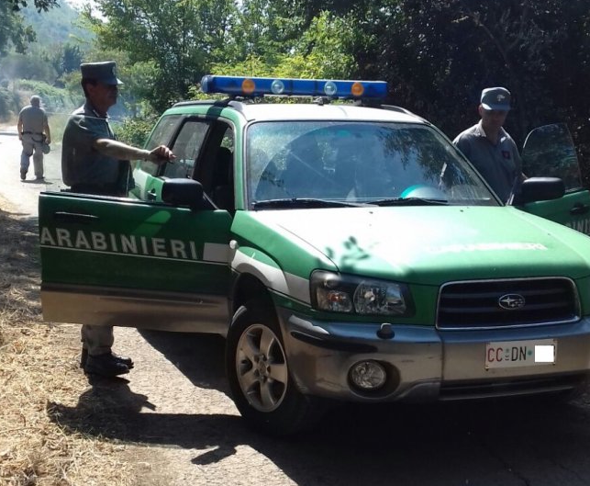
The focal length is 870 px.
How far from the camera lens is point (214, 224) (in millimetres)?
5093

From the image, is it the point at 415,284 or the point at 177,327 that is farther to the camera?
the point at 177,327

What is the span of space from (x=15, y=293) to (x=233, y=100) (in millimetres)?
2950

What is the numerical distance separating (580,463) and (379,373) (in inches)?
46.4

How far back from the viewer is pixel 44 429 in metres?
4.70

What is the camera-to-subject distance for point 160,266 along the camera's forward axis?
512 centimetres

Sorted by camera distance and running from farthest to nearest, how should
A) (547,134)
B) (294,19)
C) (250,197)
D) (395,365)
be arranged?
(294,19) → (547,134) → (250,197) → (395,365)

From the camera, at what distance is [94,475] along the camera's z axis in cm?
418

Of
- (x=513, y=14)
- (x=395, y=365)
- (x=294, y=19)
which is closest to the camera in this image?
(x=395, y=365)

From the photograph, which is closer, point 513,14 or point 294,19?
point 513,14

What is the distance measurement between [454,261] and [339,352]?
0.72 meters

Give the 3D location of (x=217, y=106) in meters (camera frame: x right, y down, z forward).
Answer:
(-0.55, -0.96, 6.13)

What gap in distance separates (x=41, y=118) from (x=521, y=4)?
39.2ft

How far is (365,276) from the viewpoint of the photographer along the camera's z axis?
4087 mm

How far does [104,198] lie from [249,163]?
0.89 metres

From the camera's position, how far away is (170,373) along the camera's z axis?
19.6ft

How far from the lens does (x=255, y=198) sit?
5.06 m

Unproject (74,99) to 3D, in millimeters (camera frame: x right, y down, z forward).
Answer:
(-19047, -12381, 75325)

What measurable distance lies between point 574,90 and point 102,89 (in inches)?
241

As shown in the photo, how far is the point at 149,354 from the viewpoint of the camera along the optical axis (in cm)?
647

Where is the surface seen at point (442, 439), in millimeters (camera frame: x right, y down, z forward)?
(803, 1068, 4740)

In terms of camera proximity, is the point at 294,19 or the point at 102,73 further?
the point at 294,19

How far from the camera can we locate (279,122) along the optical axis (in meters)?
5.52
